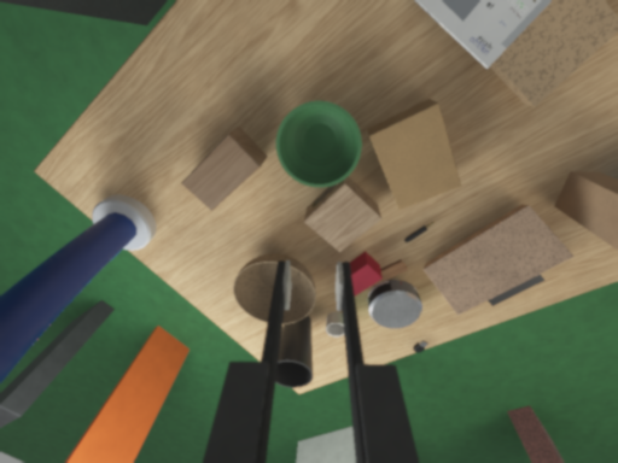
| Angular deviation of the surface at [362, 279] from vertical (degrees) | 90 |
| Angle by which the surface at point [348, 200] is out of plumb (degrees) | 90 |
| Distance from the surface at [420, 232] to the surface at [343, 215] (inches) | 5.0 |
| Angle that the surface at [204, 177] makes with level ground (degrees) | 0 |
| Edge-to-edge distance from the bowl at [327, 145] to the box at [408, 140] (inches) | 0.4 |
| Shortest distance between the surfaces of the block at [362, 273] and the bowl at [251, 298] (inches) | 1.4 |
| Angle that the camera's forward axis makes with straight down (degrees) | 31 |
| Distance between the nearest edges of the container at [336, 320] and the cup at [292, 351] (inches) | 1.0 |
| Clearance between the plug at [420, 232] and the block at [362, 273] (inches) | 2.2 |
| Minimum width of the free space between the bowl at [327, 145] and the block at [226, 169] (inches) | 0.9 |
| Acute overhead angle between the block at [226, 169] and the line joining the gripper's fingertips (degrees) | 42 |
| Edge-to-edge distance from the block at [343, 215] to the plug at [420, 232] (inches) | 2.7 |
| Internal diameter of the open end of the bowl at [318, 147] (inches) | 3.6 |
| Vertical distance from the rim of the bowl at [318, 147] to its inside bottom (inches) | 1.5 |
